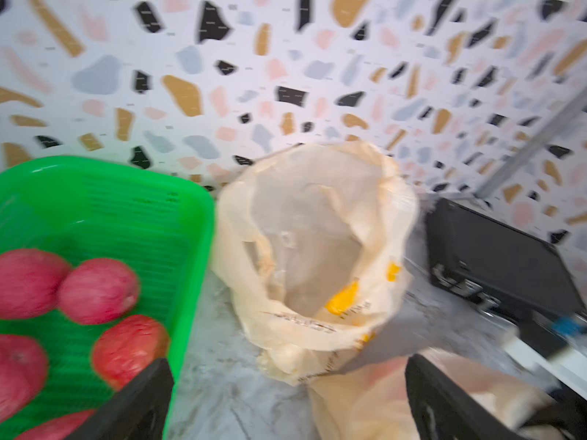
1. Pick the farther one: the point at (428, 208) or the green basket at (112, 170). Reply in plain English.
The point at (428, 208) sits farther back.
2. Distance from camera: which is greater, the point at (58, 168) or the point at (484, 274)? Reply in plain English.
The point at (484, 274) sits farther back.
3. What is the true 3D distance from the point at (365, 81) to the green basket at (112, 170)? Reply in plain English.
Somewhere around 0.407 m.
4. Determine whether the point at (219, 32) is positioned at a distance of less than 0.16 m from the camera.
no
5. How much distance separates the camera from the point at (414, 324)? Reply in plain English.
The point at (414, 324) sits about 0.435 m away.
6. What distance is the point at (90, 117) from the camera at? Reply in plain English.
Roughly 0.329 m.
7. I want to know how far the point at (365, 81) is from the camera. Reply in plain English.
Roughly 0.415 m from the viewpoint.
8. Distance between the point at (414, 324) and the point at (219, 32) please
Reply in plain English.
Somewhere around 0.509 m.
